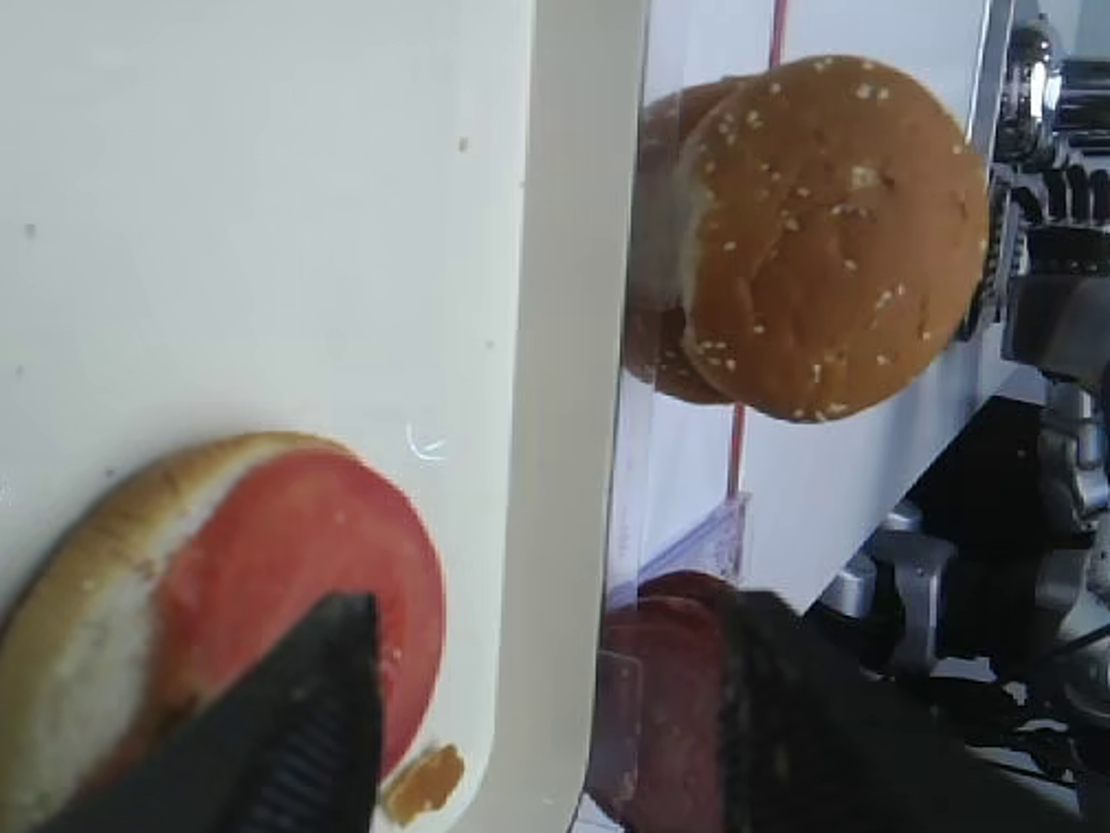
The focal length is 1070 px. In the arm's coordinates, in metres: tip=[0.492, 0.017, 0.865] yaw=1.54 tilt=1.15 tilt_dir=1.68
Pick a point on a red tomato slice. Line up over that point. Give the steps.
Red tomato slice: at (311, 526)
Spot straight below the gripper: (126, 581)
Offset right in the image ~ 0.027 m
Offset up in the image ~ 0.001 m
Image right, in the arm's axes = (cos(yaw), sin(yaw)) = (cos(1.54), sin(1.54)) = (0.031, 1.000)
Image up, in the arm's axes = (-sin(yaw), cos(yaw)) = (-1.000, 0.031)
Move = offset right * image right + offset up * image up = 0.027 * (0.031, 1.000) + 0.001 * (-1.000, 0.031) = (0.000, 0.027) m
Goal = tip + move = (0.492, 0.017) + (0.000, 0.027) = (0.492, 0.044) m
Length of the move = sqrt(0.000**2 + 0.027**2) = 0.027 m
Lined up already (within 0.02 m)? 0.027 >= 0.02, so no
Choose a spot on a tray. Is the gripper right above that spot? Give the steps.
Tray: at (179, 194)
Spot straight below the gripper: (126, 581)
Offset right in the image ~ 0.026 m
Offset up in the image ~ 0.050 m
Image right, in the arm's axes = (cos(yaw), sin(yaw)) = (cos(1.54), sin(1.54)) = (0.031, 1.000)
Image up, in the arm's axes = (-sin(yaw), cos(yaw)) = (-1.000, 0.031)
Move = offset right * image right + offset up * image up = 0.026 * (0.031, 1.000) + 0.050 * (-1.000, 0.031) = (-0.049, 0.028) m
Goal = tip + move = (0.492, 0.017) + (-0.049, 0.028) = (0.443, 0.045) m
Length of the move = sqrt((-0.049)**2 + 0.028**2) = 0.056 m
Lined up (within 0.02 m)? 0.056 >= 0.02, so no
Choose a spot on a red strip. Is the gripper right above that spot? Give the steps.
Red strip: at (779, 14)
Spot straight below the gripper: (126, 581)
Offset right in the image ~ 0.326 m
Offset up in the image ~ 0.103 m
Image right, in the arm's axes = (cos(yaw), sin(yaw)) = (cos(1.54), sin(1.54)) = (0.031, 1.000)
Image up, in the arm's axes = (-sin(yaw), cos(yaw)) = (-1.000, 0.031)
Move = offset right * image right + offset up * image up = 0.326 * (0.031, 1.000) + 0.103 * (-1.000, 0.031) = (-0.093, 0.329) m
Goal = tip + move = (0.492, 0.017) + (-0.093, 0.329) = (0.399, 0.346) m
Length of the move = sqrt((-0.093)**2 + 0.329**2) = 0.342 m
Lined up (within 0.02 m)? 0.342 >= 0.02, so no
